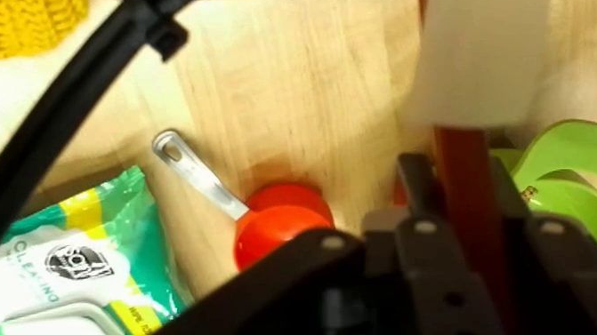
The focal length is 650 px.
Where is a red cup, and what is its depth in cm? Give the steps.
Pixel: (287, 205)
Opposite edges: (236, 236), (320, 196)
Size in pixels = sqrt((320 - 236)^2 + (236 - 196)^2) = 93 px
True size ≈ 6.4 cm
Distance = focal length * true size / size in pixels = 650 * 6.4 / 93 = 44.7 cm
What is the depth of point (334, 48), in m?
0.415
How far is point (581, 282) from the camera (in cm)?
10.3
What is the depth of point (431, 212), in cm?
13.7
